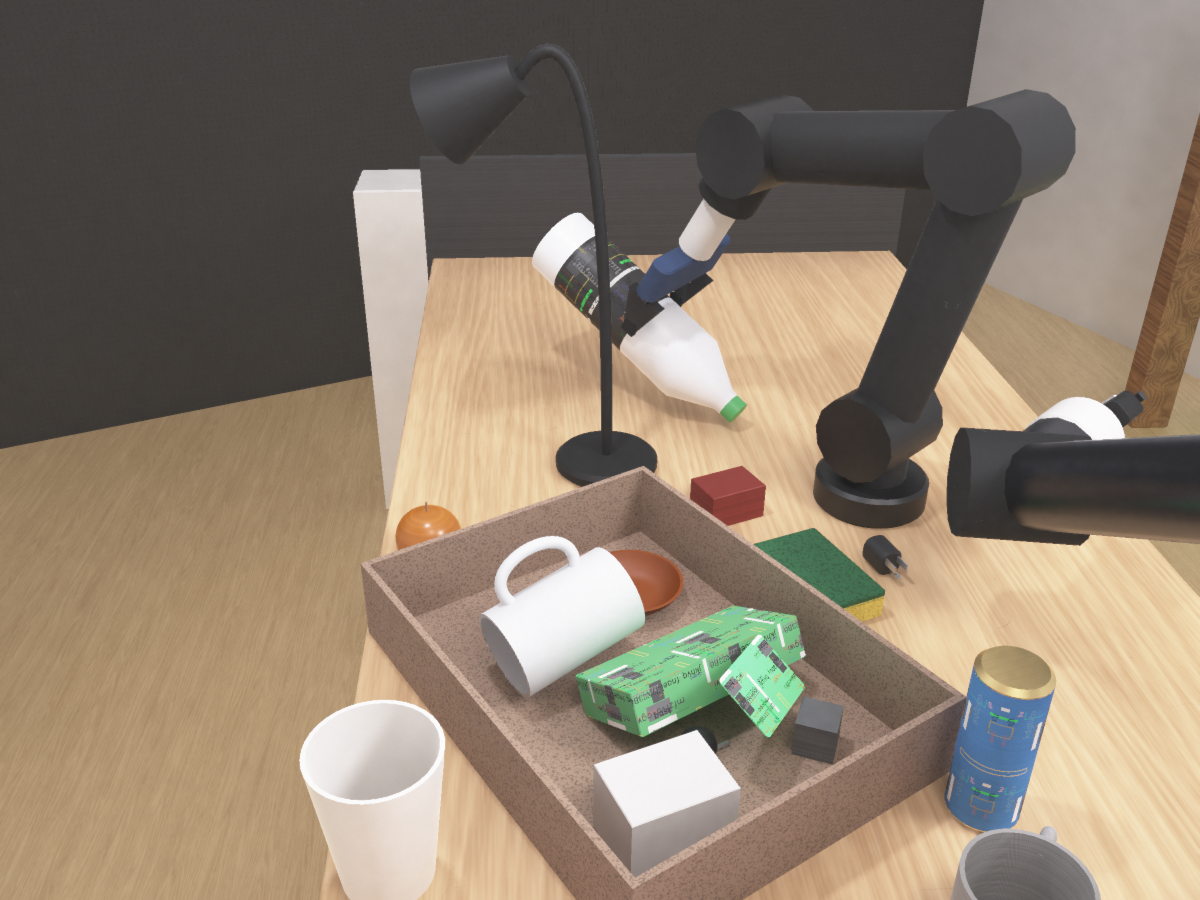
Query: What depth does the camera see the mug at (1021, 868) at in mm? Tell me briefly.
Result: The mug at (1021, 868) is at a depth of 692 millimeters.
Query: Tell me the distance from the camera to the spot at (950, 336). (in mm) Use a full sentence.
Result: From where the picture was taken, the spot at (950, 336) is about 1029 millimeters away.
Query: Range to the box at (730, 495) in mm? Use a full sentence.
Result: In camera coordinates, the box at (730, 495) has a depth of 1115 millimeters.
Query: Depth of the spot at (979, 265) minus depth of the block at (817, 730) in mm? Use a full sentence.
Result: Depth-wise, the spot at (979, 265) exceeds the block at (817, 730) by 147 millimeters.
Query: Work out how far the spot at (514, 581) is from the camera's viewpoint. (in mm) Use a full sentence.
Result: From where the picture was taken, the spot at (514, 581) is about 1043 millimeters away.
Query: Along the viewing direction, how far away is the spot at (793, 658) in mm? Use a full sentence.
Result: The distance between the camera and the spot at (793, 658) comes out to 888 millimeters.
